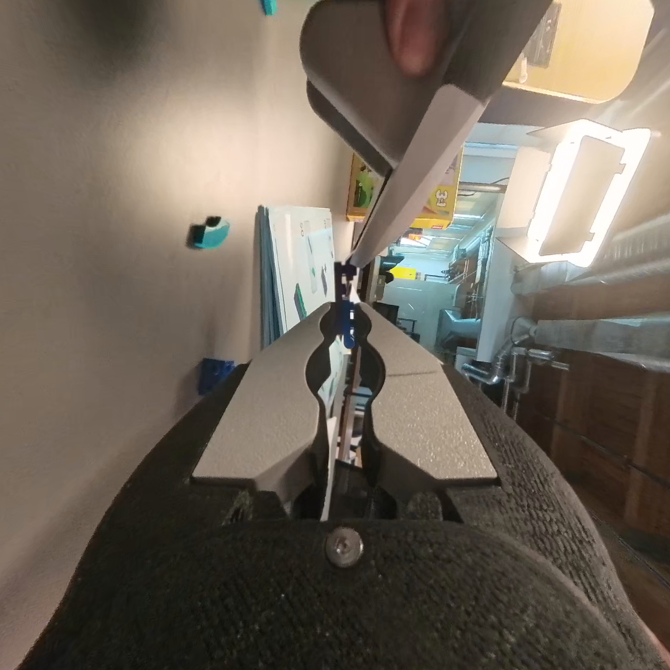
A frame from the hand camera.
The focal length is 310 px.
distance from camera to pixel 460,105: 87 mm
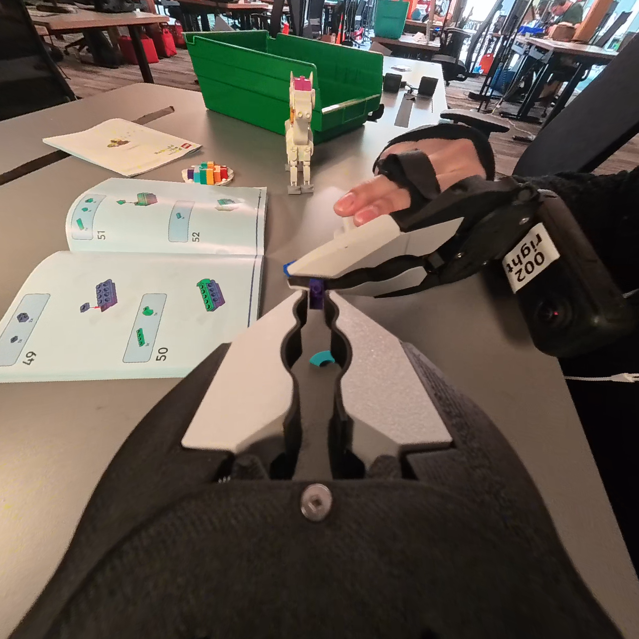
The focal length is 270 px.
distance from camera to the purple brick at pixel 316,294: 153 mm
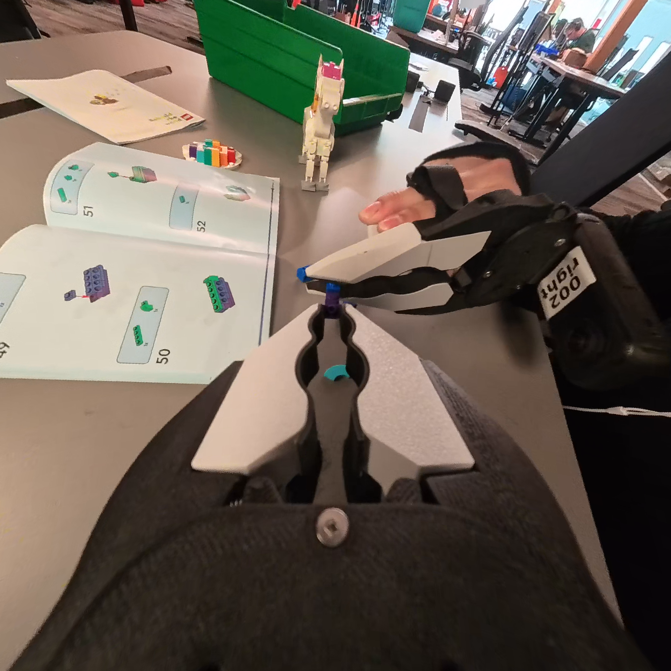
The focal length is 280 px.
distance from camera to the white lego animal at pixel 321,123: 294 mm
